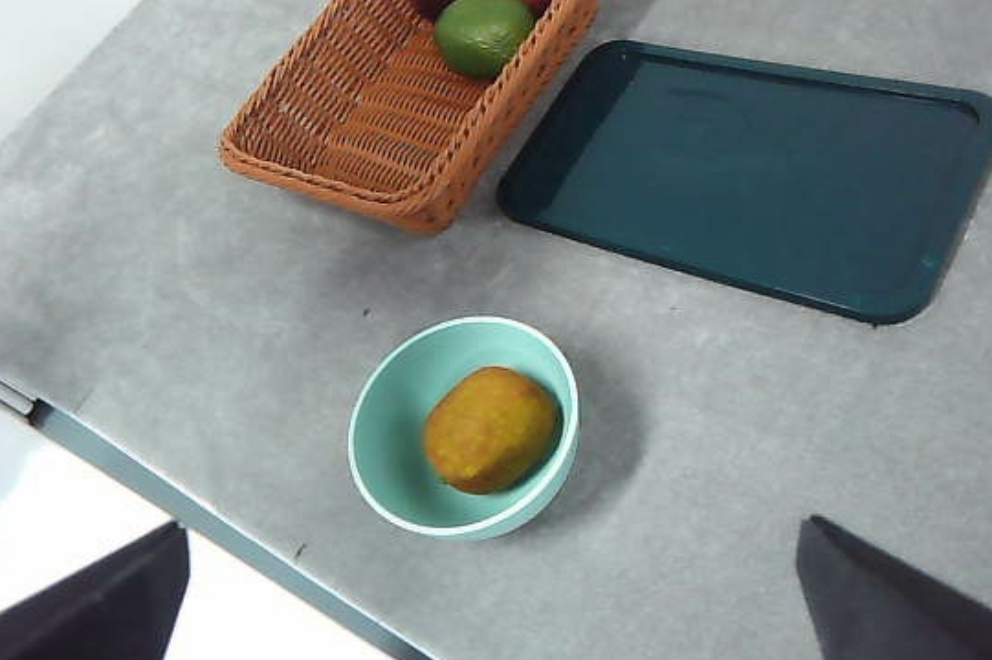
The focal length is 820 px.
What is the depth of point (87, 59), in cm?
81.1
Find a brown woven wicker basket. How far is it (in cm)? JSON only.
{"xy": [362, 123], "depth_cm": 62.0}
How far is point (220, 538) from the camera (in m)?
0.49
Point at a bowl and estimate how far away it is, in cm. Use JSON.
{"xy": [398, 484], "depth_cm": 42.5}
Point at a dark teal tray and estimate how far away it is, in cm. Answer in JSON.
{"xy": [815, 187], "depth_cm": 47.6}
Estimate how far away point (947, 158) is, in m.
0.46
